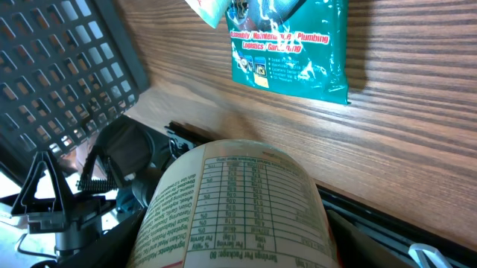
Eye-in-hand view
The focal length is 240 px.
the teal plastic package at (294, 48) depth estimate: 8.1 inches
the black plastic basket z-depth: 15.1 inches
